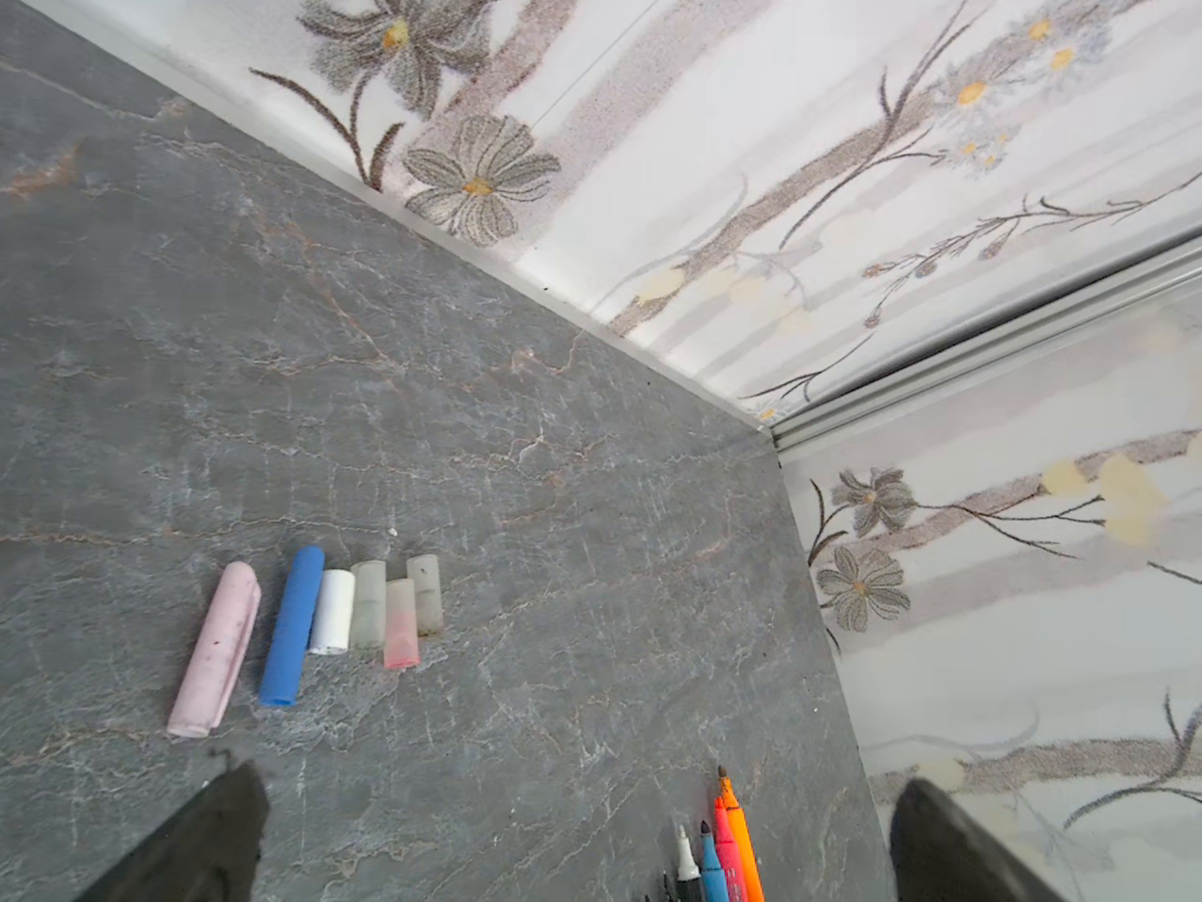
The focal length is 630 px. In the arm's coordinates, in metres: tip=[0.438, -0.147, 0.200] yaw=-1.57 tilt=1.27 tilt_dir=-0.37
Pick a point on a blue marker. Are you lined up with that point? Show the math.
Blue marker: at (282, 671)
Where the gripper would land if lowered vertically: (106, 880)
Gap right in the image ≈ 0.031 m
Gap up in the image ≈ 0.063 m
Image right, in the arm's axes = (cos(yaw), sin(yaw)) = (cos(-1.57), sin(-1.57)) = (0.001, -1.000)
Image up, in the arm's axes = (-sin(yaw), cos(yaw)) = (1.000, 0.001)
Move = gap right · image right + gap up · image up = 0.031 · (0.001, -1.000) + 0.063 · (1.000, 0.001) = (0.063, -0.031) m
Target = tip + move = (0.438, -0.147) + (0.063, -0.031) = (0.501, -0.178) m
Length of the move = √(0.063² + (-0.031)²) = 0.070 m
Lined up (within 0.02 m)? 0.070 ≥ 0.02, so no
